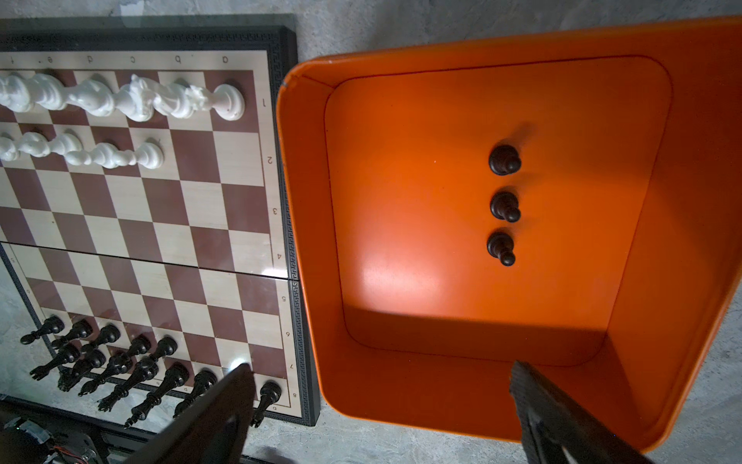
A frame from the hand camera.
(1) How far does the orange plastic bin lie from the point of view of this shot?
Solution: I'd estimate 15.3 centimeters.
